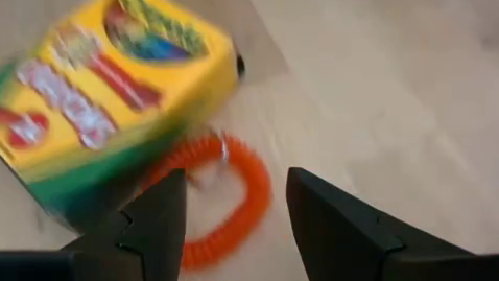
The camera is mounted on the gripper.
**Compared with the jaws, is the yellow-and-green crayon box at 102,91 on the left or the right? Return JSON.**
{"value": "left"}

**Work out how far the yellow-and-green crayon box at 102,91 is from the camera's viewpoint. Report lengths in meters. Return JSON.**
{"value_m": 0.136}

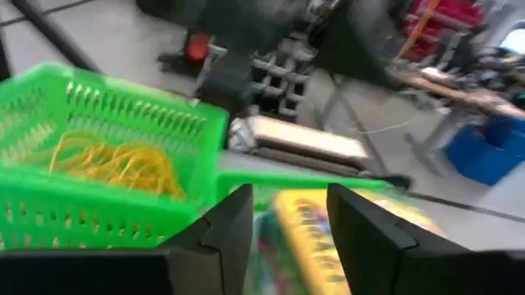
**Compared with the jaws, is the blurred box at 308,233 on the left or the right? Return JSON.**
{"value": "right"}

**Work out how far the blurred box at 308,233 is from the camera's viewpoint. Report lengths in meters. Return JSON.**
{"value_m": 0.151}

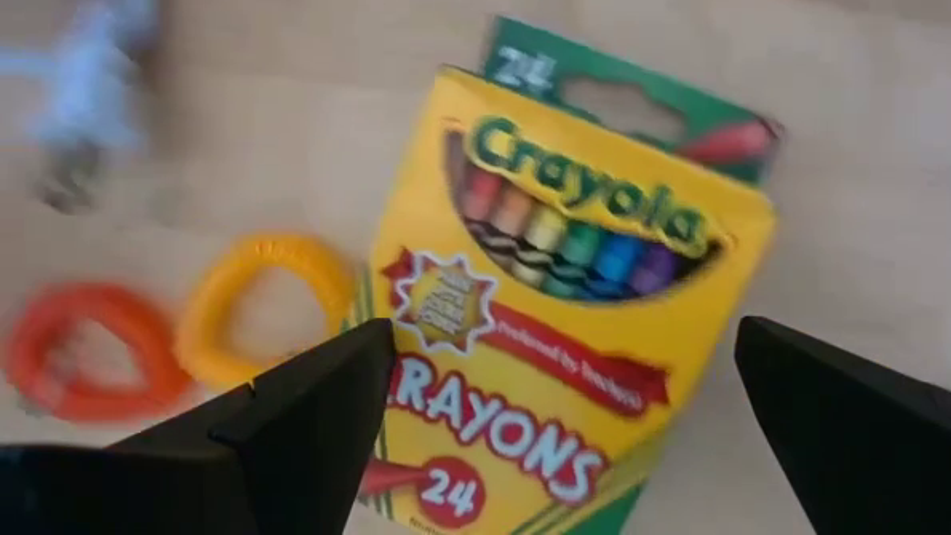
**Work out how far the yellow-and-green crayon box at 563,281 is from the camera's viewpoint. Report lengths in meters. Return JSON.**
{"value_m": 0.099}

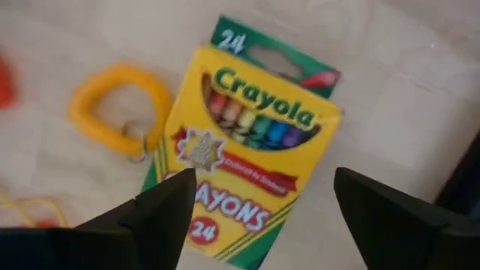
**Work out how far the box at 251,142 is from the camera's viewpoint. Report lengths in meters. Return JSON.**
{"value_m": 0.119}

